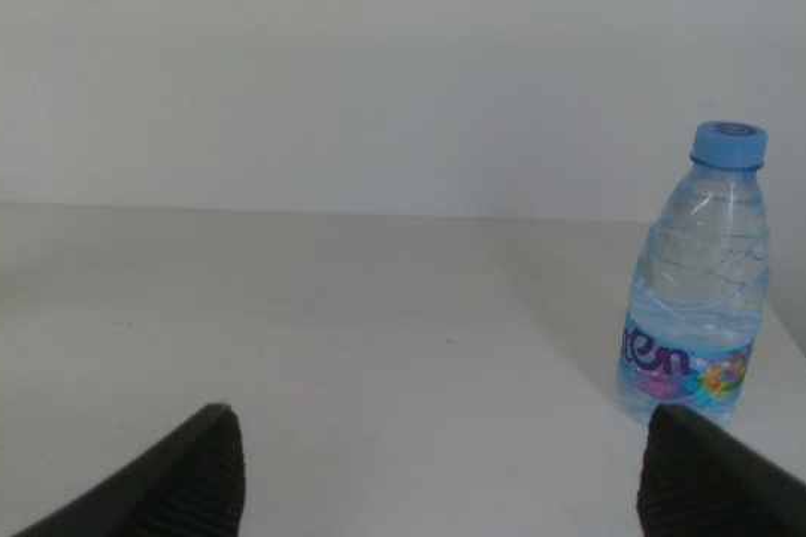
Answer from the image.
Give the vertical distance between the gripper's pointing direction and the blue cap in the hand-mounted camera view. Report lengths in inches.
0.7 inches up
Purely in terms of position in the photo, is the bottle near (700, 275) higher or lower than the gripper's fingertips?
higher
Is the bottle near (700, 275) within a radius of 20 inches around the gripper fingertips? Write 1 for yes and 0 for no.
1
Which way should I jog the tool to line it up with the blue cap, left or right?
right
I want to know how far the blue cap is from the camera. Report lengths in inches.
12.0 inches
